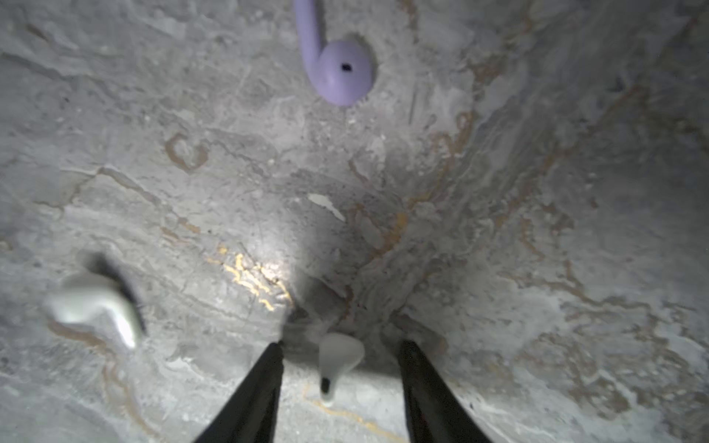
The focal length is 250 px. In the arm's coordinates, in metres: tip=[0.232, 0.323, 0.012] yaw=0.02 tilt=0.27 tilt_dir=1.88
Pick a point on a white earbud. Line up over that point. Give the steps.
White earbud: pixel (339, 356)
Where the gripper would land: (338, 356)
Gap right in the image ≈ 0.000 m
Gap up in the image ≈ 0.001 m
Image right, in the arm's axes = (cos(yaw), sin(yaw)) = (cos(0.02), sin(0.02)) = (1.000, 0.020)
Image up, in the arm's axes = (-sin(yaw), cos(yaw)) = (-0.020, 1.000)
Move = gap right × image right + gap up × image up = 0.000 × (1.000, 0.020) + 0.001 × (-0.020, 1.000) = (0.000, 0.001) m
New position = tip + move = (0.232, 0.323) + (0.000, 0.001) = (0.232, 0.324) m
Length of the move = √(0.000² + 0.001²) = 0.001 m
Lined up before the move (within 0.02 m)? 0.001 < 0.02, so yes
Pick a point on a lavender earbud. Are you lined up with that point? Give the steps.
Lavender earbud: pixel (337, 69)
Where the gripper would land: (338, 356)
Gap right in the image ≈ 0.000 m
Gap up in the image ≈ 0.090 m
Image right, in the arm's axes = (cos(yaw), sin(yaw)) = (cos(0.02), sin(0.02)) = (1.000, 0.020)
Image up, in the arm's axes = (-sin(yaw), cos(yaw)) = (-0.020, 1.000)
Move = gap right × image right + gap up × image up = 0.000 × (1.000, 0.020) + 0.090 × (-0.020, 1.000) = (-0.002, 0.090) m
New position = tip + move = (0.232, 0.323) + (-0.002, 0.090) = (0.230, 0.413) m
Length of the move = √((-0.002)² + 0.090²) = 0.090 m
Lined up (within 0.02 m)? 0.090 ≥ 0.02, so no
